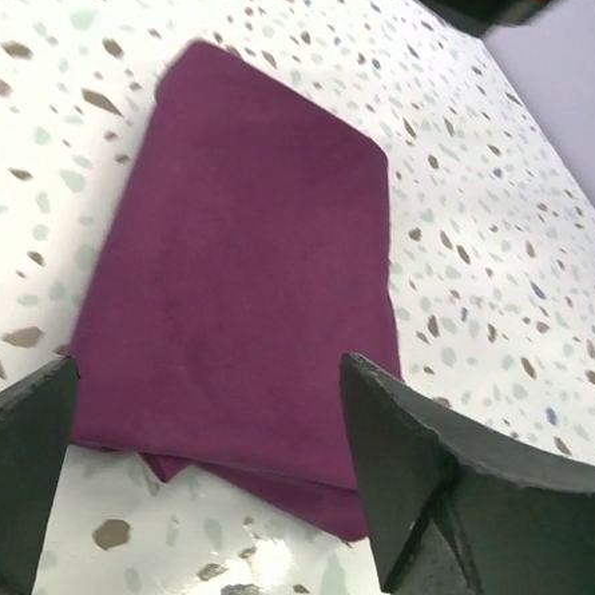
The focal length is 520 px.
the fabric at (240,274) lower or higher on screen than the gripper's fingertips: Higher.
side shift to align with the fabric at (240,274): Right: 0.4 inches.
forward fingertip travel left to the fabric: 4.7 inches.
